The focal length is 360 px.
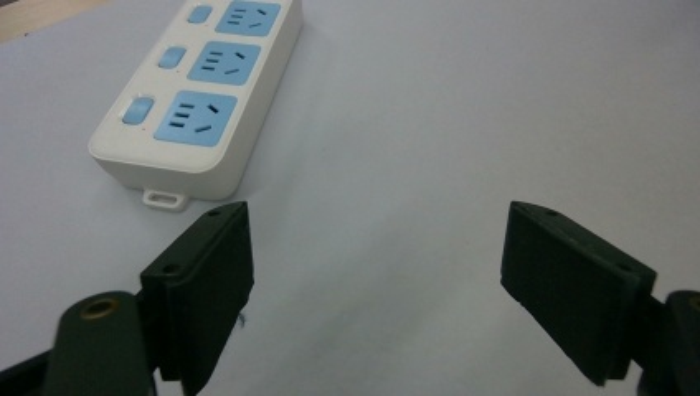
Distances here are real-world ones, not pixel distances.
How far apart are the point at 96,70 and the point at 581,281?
303 millimetres

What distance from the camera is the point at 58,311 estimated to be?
6.47 inches

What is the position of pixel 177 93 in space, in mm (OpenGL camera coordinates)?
(-93, 57, -192)

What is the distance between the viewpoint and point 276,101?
0.235m

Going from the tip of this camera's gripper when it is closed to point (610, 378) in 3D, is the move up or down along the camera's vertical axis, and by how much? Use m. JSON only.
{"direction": "down", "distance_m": 0.028}

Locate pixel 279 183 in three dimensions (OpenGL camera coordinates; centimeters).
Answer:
(-4.0, 0.8, -20.4)

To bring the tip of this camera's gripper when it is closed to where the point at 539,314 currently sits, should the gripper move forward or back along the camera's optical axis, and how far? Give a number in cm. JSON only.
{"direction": "back", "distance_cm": 2.8}

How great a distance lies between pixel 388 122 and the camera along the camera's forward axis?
23.0cm

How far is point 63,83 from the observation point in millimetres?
241

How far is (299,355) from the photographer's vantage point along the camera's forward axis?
0.159 metres

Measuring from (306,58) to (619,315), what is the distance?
0.793 feet

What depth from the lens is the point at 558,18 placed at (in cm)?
28.9

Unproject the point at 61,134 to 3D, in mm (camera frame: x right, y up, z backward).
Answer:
(-177, 39, -218)

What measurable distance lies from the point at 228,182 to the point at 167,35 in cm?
11.0

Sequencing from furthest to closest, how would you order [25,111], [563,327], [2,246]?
1. [25,111]
2. [2,246]
3. [563,327]

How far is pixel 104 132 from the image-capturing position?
0.590ft

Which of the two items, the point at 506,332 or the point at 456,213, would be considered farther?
the point at 456,213

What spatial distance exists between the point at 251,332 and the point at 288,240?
48mm

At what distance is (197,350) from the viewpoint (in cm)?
6.9

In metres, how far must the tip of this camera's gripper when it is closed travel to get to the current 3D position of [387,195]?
0.089

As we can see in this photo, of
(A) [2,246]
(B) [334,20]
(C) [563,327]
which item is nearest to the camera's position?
(C) [563,327]

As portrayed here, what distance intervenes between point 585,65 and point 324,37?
0.193 meters

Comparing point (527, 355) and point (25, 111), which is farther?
point (25, 111)

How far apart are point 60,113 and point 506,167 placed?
28.0 cm

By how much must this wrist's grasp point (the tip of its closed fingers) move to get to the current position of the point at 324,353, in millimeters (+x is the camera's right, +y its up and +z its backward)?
(-21, -62, -45)

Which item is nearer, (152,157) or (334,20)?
(152,157)

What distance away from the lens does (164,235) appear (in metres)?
0.184
